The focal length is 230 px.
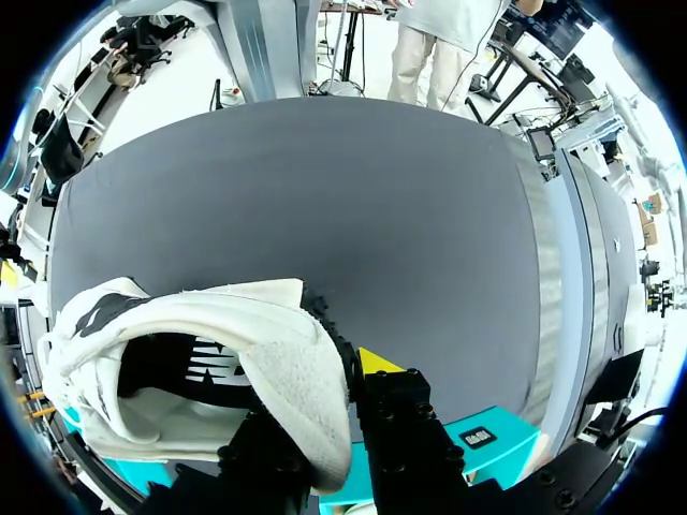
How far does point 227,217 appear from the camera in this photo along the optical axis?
0.333m

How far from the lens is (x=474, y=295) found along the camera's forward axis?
349 mm

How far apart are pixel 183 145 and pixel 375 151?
1.308 ft

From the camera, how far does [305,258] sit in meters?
0.335

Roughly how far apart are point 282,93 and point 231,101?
38.8 centimetres

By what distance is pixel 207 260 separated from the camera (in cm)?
32.1

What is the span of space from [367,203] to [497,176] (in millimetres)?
323

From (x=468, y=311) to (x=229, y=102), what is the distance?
3.994 ft

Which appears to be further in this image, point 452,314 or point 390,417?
point 452,314

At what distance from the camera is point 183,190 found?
332 mm

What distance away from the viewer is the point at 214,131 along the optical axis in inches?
13.83

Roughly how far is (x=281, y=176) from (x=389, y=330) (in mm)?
302

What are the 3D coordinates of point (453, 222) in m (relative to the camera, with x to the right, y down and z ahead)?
(0.198, -0.071, 0.364)

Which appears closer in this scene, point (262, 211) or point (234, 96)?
point (262, 211)

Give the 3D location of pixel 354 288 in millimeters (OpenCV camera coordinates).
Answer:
(19, 37, 335)

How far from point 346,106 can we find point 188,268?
1.393ft

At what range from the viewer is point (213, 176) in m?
0.340

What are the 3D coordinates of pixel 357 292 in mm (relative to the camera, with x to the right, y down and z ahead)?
(24, 44, 334)

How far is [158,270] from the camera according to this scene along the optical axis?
31.0cm

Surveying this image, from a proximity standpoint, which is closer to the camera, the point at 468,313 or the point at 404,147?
the point at 468,313

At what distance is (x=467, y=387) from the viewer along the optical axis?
325 millimetres

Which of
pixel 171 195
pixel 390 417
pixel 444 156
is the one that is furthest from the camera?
pixel 444 156

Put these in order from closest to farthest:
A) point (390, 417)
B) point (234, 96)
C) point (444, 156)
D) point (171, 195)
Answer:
point (390, 417), point (171, 195), point (444, 156), point (234, 96)
